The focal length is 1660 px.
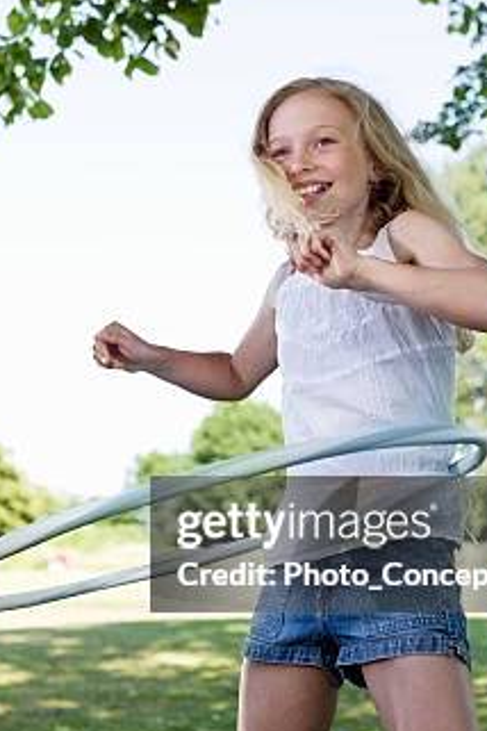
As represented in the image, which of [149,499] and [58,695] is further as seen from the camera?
[58,695]

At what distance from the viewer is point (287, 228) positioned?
3.21 meters

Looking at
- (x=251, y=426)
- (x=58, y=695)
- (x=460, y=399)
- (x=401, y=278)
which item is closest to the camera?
(x=401, y=278)

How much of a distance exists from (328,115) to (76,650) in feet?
46.2

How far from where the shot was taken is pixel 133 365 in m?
3.52

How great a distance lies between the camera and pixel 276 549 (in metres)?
3.20

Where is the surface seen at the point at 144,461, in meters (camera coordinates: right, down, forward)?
(-2.06, 1.99, 34.66)

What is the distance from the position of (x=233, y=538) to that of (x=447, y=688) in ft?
3.67

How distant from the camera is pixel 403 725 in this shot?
296 cm

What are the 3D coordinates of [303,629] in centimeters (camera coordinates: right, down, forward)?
(11, 49, 310)

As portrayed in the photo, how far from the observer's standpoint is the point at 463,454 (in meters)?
3.53

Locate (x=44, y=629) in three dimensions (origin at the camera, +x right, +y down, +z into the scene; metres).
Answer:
(-2.46, 3.26, 20.64)

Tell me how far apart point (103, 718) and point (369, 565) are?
7.95m

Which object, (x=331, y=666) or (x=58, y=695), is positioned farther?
(x=58, y=695)

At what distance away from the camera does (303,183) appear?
3307 mm

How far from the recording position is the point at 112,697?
1199cm

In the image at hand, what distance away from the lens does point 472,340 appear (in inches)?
138

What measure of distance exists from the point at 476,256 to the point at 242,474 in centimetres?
61

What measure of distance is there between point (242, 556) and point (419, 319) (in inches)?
32.0

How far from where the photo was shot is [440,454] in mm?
3252

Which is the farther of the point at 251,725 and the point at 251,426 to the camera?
the point at 251,426

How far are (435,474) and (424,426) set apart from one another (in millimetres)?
198

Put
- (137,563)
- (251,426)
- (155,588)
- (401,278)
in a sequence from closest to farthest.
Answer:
1. (401,278)
2. (137,563)
3. (155,588)
4. (251,426)
